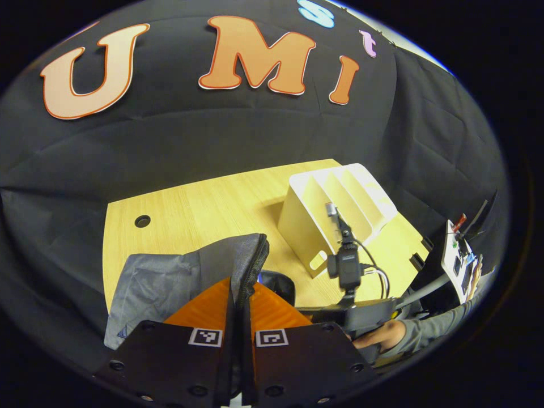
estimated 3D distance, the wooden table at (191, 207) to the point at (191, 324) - 22.0in
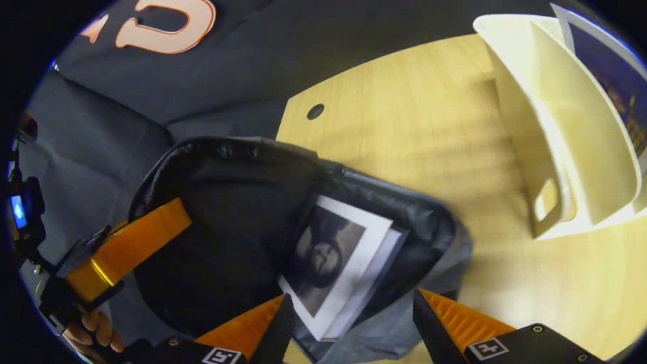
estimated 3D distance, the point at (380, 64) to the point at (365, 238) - 20.4in
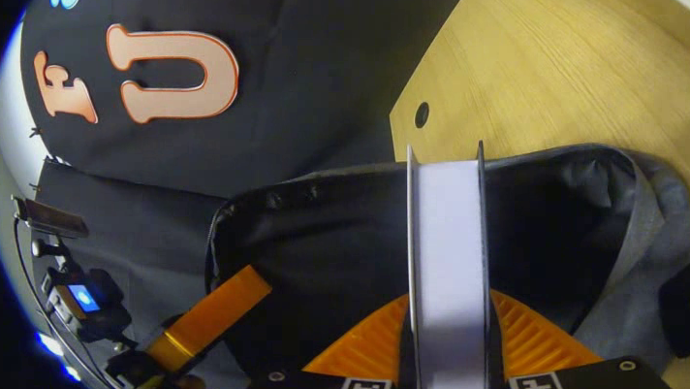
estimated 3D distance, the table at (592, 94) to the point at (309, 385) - 12.8in
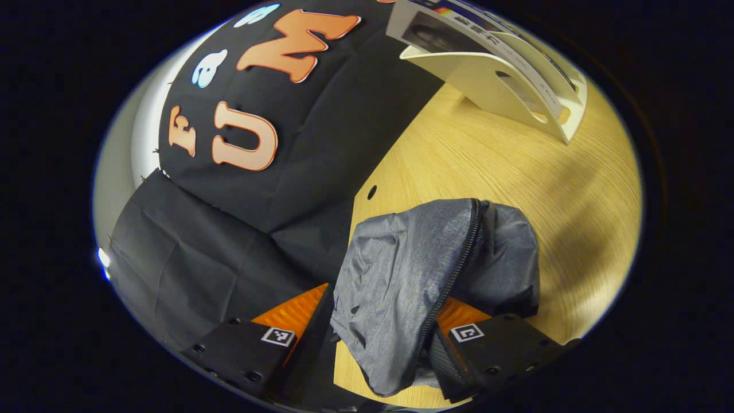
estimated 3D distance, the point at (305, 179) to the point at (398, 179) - 17.2in
